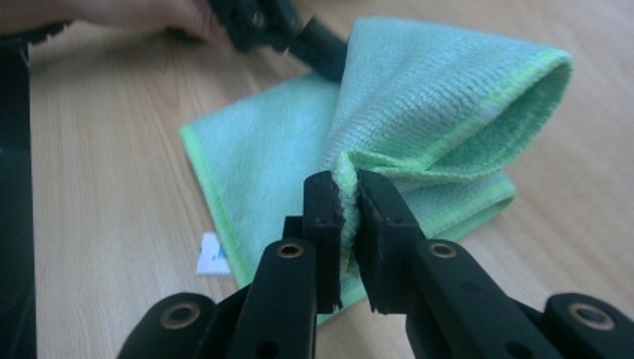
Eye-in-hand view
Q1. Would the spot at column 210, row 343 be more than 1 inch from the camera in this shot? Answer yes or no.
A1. Yes

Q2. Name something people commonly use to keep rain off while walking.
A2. An umbrella.

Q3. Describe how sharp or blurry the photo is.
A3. Rather soft and slightly blurry.

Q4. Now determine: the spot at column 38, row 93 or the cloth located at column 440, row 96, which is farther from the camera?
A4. The spot at column 38, row 93

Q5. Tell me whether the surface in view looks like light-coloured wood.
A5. Yes, it does.

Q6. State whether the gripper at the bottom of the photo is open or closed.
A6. Closed, pinching some fabric.

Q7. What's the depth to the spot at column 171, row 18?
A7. Roughly 7.8 inches

